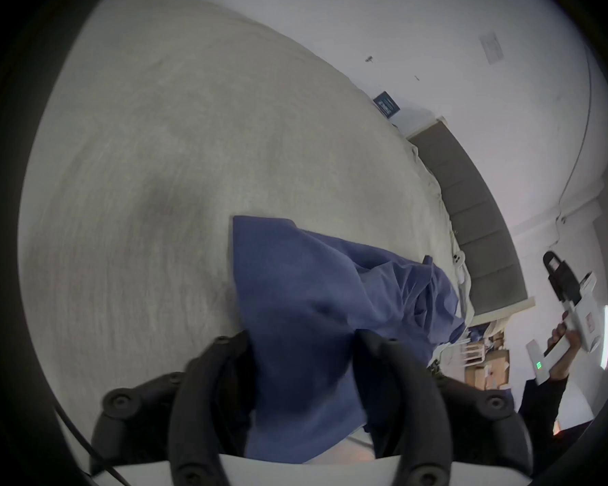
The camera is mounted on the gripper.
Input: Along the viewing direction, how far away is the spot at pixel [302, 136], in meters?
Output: Roughly 0.208 m from the viewpoint.
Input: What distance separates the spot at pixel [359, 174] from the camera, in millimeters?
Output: Estimated at 277 mm.
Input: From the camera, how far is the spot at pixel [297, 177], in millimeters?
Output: Around 177 mm.
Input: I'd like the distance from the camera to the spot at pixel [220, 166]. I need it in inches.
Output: That's 4.9 in.
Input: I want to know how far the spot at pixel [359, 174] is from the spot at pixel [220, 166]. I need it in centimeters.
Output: approx 21.7 cm
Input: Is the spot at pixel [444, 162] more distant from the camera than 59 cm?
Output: yes
